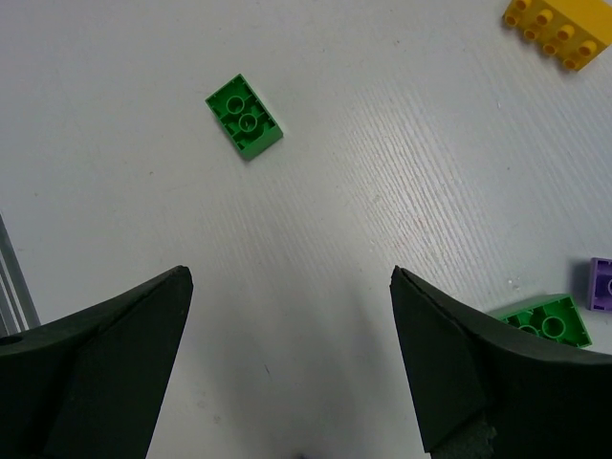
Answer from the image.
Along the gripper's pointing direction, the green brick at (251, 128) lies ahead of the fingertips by 0.144 meters.
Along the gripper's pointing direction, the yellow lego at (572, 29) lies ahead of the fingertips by 0.156 meters.
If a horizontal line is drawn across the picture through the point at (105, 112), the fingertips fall below it.
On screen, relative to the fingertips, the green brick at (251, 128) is higher.
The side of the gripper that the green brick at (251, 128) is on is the left.
